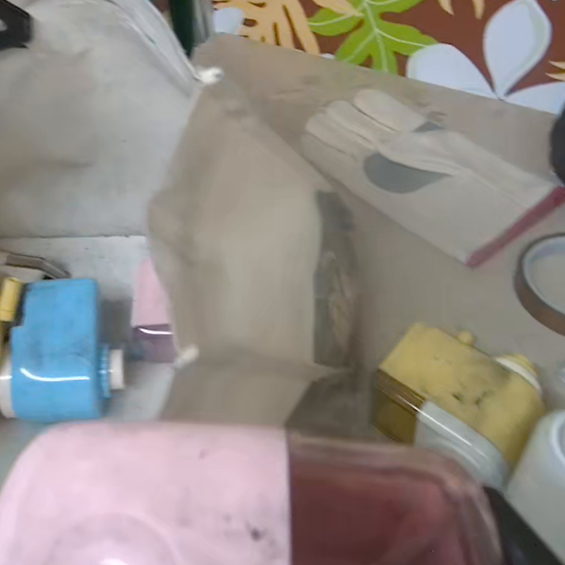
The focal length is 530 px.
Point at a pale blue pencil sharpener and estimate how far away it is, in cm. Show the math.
Location: (58, 376)
Edges: (6, 350), (120, 350)
Apparent size = 120 − 6 = 114 px
Actual size ≈ 7.4 cm
Depth = focal length × actual size / apparent size = 530 × 7.4 / 114 = 34.4 cm
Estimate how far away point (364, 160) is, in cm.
53.8
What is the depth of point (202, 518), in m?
0.063
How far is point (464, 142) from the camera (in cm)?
52.4
